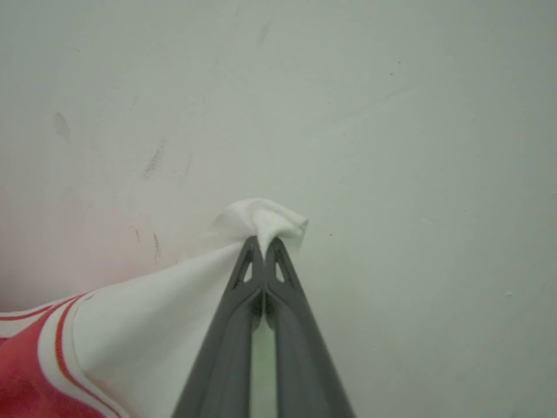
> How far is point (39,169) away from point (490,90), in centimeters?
25.8 centimeters
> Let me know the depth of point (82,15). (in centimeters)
14.4 centimeters
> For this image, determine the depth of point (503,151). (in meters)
0.143 meters
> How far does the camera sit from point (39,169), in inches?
6.9 inches
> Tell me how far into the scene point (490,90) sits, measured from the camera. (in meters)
0.136 meters
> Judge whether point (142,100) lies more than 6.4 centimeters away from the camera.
yes
